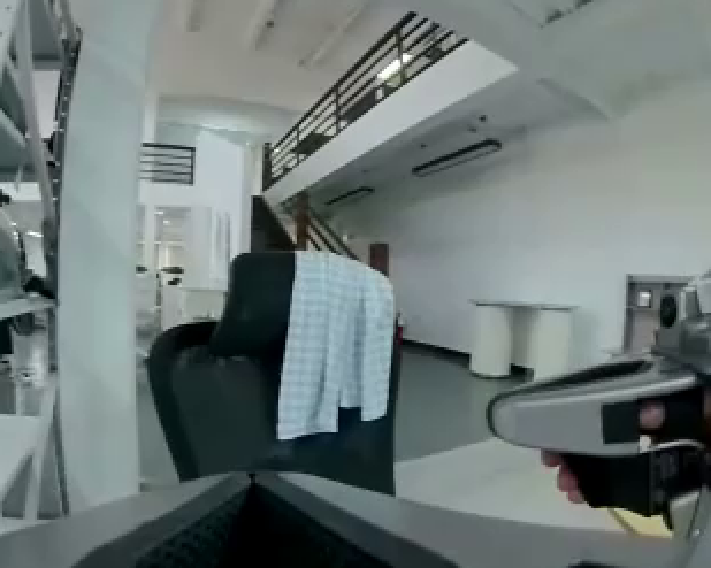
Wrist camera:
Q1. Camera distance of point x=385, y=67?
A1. 141.5 inches.

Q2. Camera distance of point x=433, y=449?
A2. 67.5 inches.

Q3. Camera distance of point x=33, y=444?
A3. 23.5 inches.

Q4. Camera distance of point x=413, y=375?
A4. 125.8 inches.

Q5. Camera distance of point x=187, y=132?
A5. 215.8 inches.

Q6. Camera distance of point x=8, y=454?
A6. 20.4 inches.

